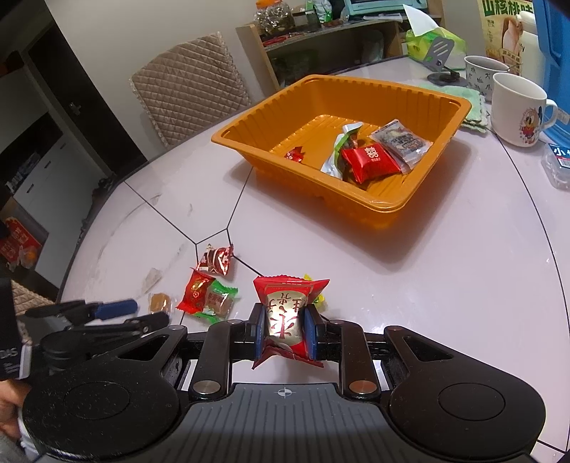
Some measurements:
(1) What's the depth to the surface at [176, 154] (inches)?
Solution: About 20.4in.
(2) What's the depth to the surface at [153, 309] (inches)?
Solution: About 10.8in.
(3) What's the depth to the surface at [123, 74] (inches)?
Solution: About 36.6in.
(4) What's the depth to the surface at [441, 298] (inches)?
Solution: About 7.5in.
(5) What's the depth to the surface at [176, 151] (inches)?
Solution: About 20.7in.
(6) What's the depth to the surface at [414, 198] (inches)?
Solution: About 10.1in.
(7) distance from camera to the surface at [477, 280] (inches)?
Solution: About 7.3in.
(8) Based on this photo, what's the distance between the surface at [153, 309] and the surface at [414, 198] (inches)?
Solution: About 12.4in.
